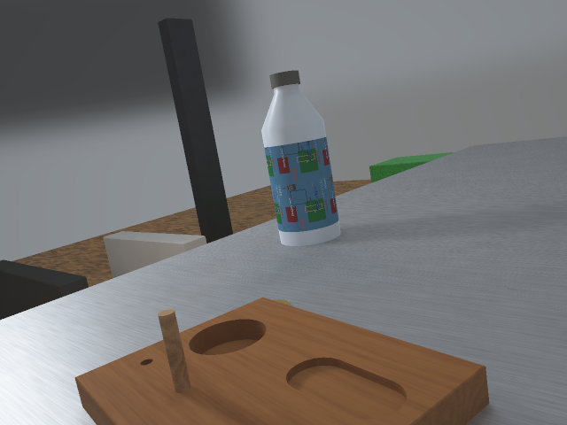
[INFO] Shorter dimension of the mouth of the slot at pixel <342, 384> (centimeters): 3
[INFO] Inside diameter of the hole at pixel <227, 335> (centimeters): 4
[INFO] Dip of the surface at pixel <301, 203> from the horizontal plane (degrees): 90
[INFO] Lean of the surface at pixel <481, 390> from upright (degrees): 0
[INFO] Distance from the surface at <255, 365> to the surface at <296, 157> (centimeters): 28
